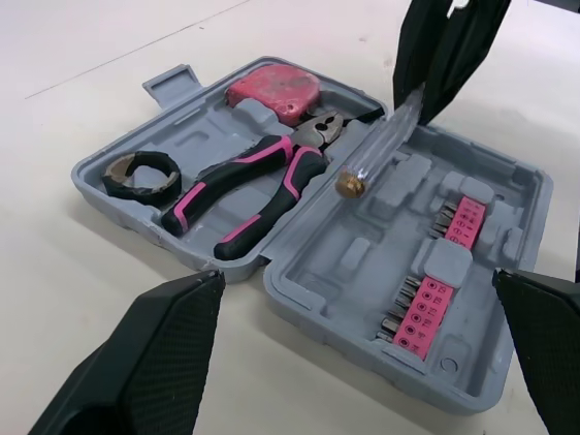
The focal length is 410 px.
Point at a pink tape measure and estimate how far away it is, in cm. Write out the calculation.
Pixel: (270, 85)
Edges: (238, 78), (316, 104)
Size in pixels = sqrt((316 - 238)^2 + (104 - 78)^2) = 82 px
Actual size: about 6.3 cm
Depth = focal length * actual size / size in pixels = 410 * 6.3 / 82 = 31.5 cm
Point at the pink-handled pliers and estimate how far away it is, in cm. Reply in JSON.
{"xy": [228, 179], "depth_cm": 24.5}
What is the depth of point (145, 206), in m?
0.223
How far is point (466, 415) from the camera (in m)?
0.170
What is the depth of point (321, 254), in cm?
22.0
